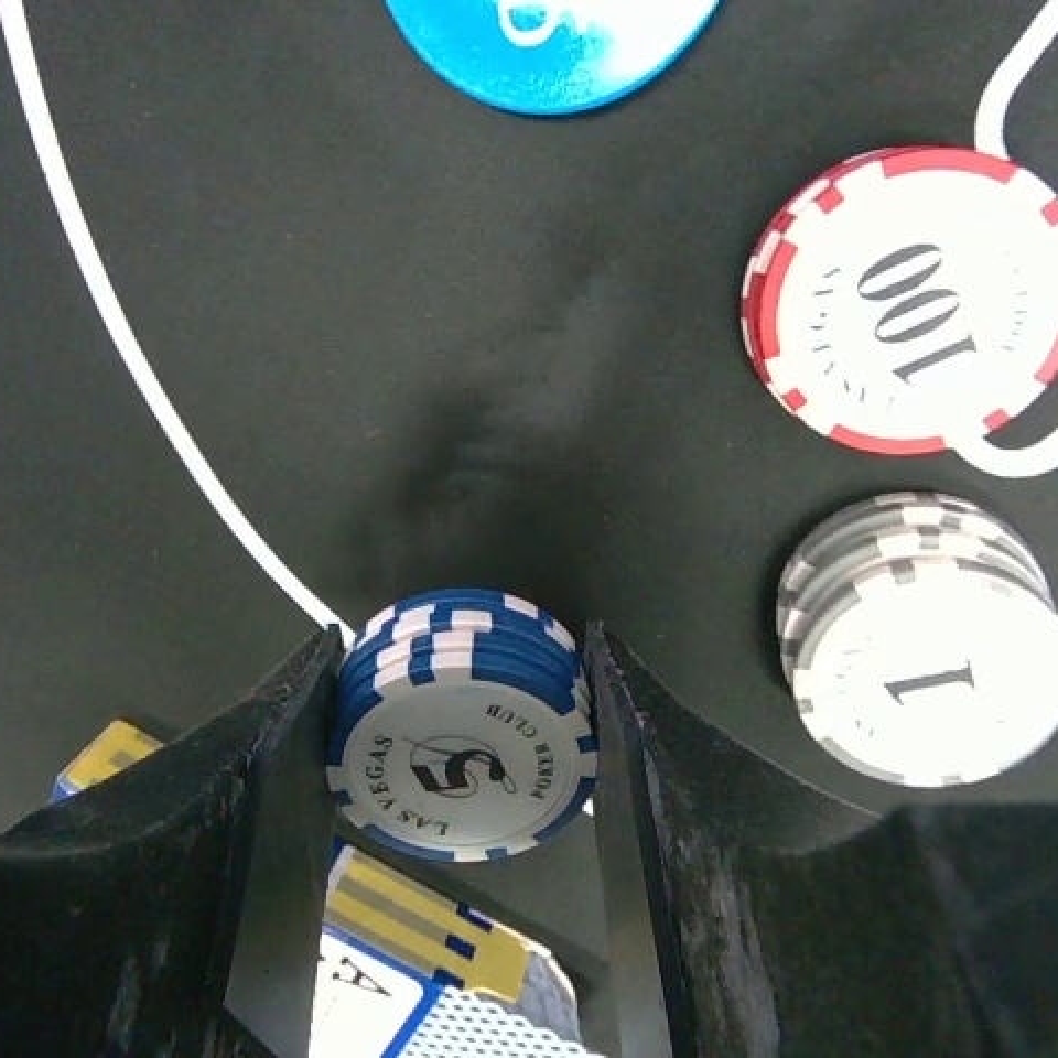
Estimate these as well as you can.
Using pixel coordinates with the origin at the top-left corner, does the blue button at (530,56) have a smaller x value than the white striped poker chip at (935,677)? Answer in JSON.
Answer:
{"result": "yes"}
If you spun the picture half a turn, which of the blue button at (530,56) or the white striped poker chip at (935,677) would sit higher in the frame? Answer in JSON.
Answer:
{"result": "the white striped poker chip"}
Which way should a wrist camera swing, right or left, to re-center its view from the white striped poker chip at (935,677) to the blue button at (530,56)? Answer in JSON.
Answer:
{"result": "left"}
